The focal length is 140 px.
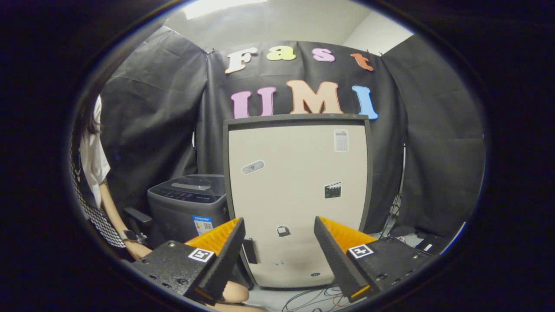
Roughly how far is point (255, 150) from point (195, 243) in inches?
9.78

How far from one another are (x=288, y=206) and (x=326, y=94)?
78.5 cm

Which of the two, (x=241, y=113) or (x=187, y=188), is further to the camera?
(x=241, y=113)

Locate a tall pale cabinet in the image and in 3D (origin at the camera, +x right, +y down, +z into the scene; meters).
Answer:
[299,195], at (0.040, 0.084, 0.302)

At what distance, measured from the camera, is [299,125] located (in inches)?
11.64

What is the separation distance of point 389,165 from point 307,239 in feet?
2.66

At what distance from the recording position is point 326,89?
749mm

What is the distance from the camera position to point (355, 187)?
0.951 ft

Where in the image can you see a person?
(97, 173)

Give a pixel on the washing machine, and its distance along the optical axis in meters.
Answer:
(187, 203), 0.315 meters

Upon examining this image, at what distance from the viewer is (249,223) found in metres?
0.31

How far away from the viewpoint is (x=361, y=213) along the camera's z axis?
288 mm

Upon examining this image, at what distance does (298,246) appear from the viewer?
30.5 centimetres

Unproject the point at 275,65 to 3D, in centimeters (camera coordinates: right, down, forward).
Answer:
(-3.8, -75.2, 75.7)

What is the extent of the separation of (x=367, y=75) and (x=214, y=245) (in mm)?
1252

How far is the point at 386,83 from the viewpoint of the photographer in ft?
2.31

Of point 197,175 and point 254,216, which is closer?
point 254,216

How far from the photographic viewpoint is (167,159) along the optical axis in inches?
23.31

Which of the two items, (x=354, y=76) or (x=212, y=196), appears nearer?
(x=212, y=196)

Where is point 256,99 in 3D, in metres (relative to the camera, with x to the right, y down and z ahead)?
(-0.153, -0.442, 0.793)
